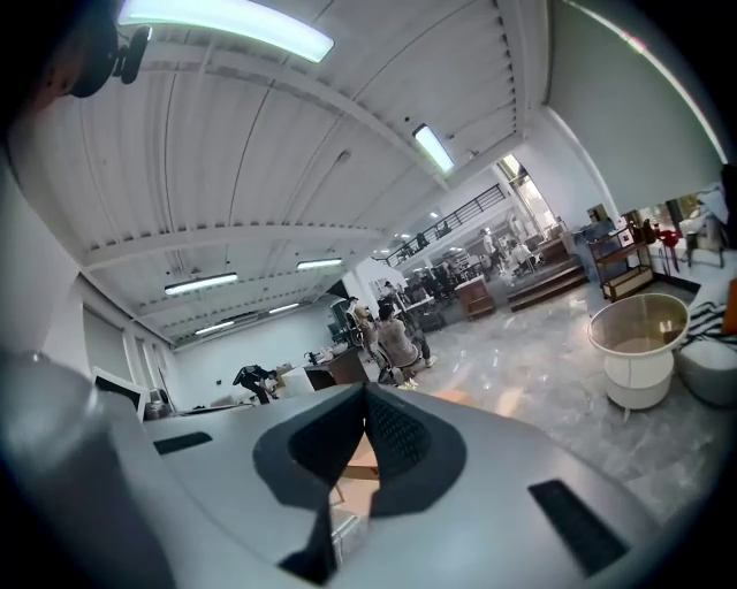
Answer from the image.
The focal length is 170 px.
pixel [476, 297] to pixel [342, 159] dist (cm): 317.4
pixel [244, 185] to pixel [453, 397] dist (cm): 252.3
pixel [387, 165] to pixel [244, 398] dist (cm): 645.0
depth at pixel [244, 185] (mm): 1416
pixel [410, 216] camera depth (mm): 3658
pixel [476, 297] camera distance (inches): 119.8
